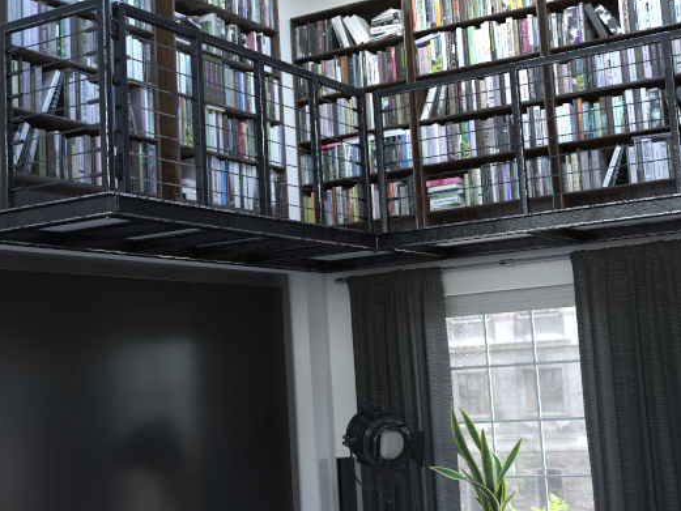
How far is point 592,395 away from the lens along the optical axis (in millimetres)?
6764

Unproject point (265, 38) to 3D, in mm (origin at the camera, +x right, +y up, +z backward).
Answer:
(-456, 1329, -7052)

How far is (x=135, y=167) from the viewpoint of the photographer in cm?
586

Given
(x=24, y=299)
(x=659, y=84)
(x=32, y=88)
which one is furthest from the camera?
(x=659, y=84)

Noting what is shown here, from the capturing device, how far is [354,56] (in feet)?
24.7

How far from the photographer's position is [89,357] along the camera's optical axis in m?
6.00

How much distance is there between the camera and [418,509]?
7.24 meters

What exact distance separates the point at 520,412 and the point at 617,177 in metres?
1.63

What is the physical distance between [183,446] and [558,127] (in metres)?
2.84

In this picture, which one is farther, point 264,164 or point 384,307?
point 384,307

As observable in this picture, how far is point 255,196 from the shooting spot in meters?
6.76

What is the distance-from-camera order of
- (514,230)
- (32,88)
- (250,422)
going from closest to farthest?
(32,88), (514,230), (250,422)

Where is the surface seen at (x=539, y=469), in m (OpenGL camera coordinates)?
(1.22, -1.31, -7.15)

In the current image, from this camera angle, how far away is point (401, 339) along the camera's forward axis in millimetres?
7428

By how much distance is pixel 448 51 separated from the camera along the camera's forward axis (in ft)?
23.6

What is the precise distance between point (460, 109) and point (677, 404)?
2.17 meters

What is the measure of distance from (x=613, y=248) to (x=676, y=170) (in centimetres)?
107

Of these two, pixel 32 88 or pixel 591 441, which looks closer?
pixel 32 88

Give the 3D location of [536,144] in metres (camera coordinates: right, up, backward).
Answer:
(1.16, 0.66, -6.85)

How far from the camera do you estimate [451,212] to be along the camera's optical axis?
7.19 meters

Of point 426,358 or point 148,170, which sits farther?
point 426,358

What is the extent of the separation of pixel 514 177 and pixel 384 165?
84cm

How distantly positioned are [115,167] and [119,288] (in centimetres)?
160
